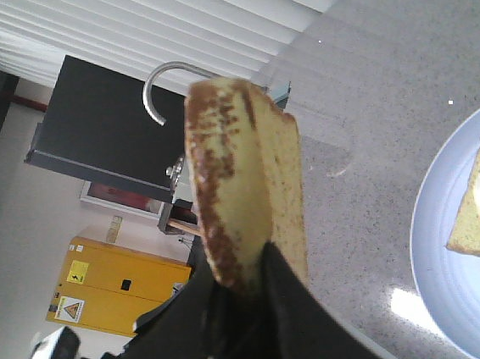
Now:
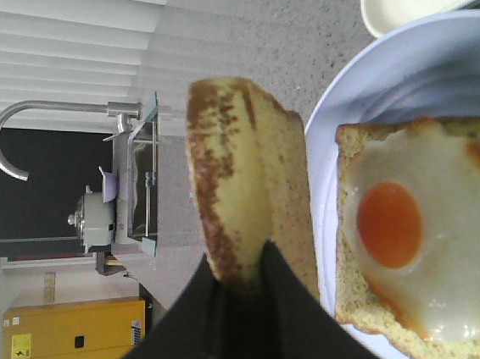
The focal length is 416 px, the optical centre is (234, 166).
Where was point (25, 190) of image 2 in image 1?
[140, 135]
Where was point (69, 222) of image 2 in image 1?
[167, 172]
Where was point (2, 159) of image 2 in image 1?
[152, 104]
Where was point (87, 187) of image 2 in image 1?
hidden
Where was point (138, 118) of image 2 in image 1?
hidden
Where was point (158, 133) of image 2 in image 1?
hidden
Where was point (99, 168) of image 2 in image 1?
hidden
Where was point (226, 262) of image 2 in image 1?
moved
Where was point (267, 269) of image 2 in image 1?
on the gripper
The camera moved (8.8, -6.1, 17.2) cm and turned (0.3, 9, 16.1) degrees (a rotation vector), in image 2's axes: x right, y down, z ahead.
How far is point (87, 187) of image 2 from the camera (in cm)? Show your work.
Match in image 1: hidden, so can't triangulate
Depth ≈ 184.4 cm
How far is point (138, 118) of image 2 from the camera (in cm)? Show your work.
Match in image 1: hidden, so can't triangulate
Depth ≈ 117.5 cm
